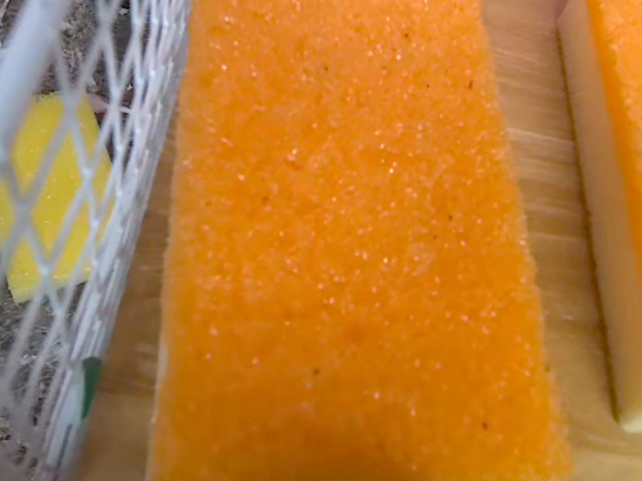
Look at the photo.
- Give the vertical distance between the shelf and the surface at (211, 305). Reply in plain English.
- It's 18mm up.
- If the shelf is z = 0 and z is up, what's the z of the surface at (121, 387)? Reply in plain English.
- Its height is 0mm.
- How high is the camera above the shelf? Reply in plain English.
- It's 115mm up.
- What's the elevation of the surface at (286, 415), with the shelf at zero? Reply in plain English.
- Its height is 18mm.
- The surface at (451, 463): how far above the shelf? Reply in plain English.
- Its height is 19mm.
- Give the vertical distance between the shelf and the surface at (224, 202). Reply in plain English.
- Its height is 19mm.
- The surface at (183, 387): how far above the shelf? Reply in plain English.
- It's 17mm up.
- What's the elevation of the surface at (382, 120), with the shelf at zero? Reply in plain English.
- Its height is 19mm.
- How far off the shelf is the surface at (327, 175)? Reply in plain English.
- Its height is 19mm.
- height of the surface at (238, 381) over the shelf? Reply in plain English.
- Its height is 17mm.
